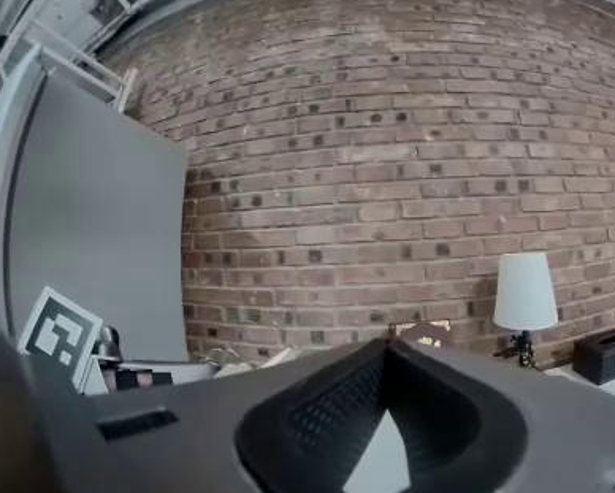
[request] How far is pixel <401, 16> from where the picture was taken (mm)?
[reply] 620 millimeters.
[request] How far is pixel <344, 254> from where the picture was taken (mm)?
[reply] 667 millimeters.
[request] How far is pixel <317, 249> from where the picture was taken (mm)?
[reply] 693 millimeters.
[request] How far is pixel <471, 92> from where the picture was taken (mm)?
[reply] 540 millimeters.
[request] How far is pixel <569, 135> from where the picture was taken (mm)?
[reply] 416 millimeters.
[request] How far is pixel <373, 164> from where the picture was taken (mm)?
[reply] 644 millimeters.
